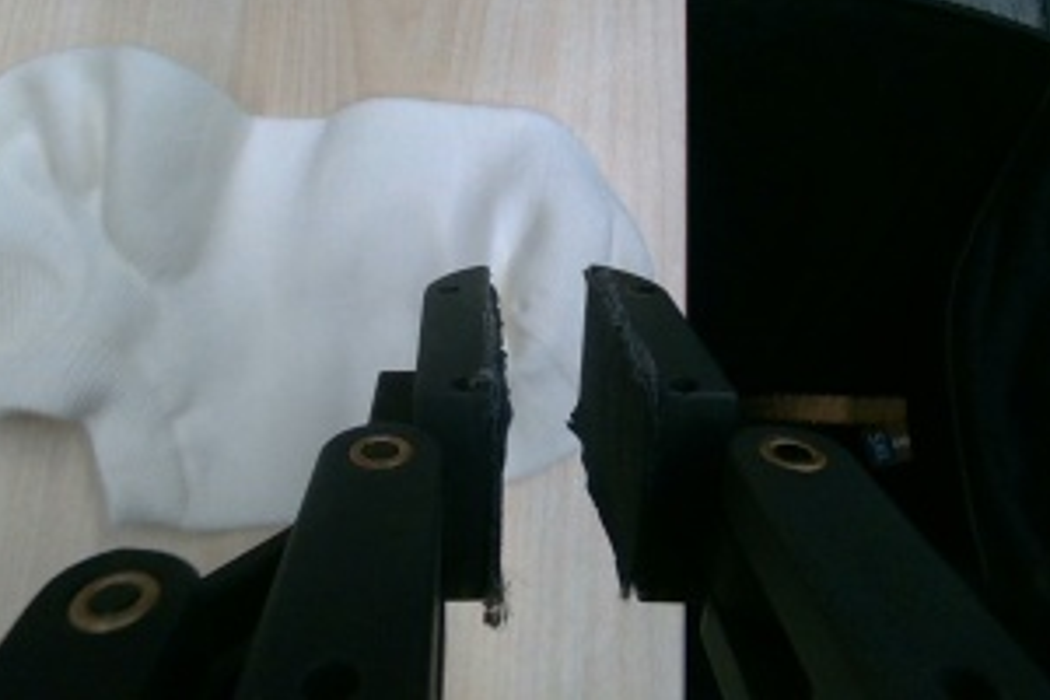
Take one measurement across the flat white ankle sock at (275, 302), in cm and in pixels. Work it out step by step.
Real span ≈ 8.6 cm
Endpoints: (240, 526), (305, 122)
Span in the image = √((305 − 240)² + (526 − 122)²) = 409 px
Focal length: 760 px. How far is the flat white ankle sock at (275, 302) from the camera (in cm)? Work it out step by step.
Distance = focal length × real span / span in the image = 760 × 8.6 / 409 = 16.0 cm
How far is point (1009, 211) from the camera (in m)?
0.26
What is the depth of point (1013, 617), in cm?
5.6
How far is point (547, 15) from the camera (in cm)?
18.2
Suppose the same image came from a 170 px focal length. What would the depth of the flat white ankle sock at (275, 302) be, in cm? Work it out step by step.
Distance = focal length × real span / span in the image = 170 × 8.6 / 409 = 3.6 cm
